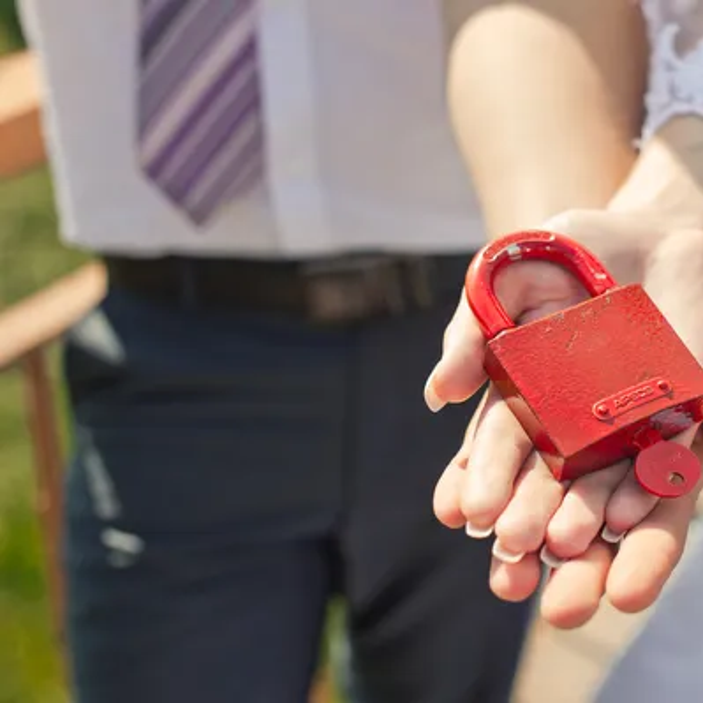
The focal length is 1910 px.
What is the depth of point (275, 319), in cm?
165.1
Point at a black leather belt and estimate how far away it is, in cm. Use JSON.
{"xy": [298, 282], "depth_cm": 162.9}
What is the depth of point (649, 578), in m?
1.09
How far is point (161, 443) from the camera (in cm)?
167.9
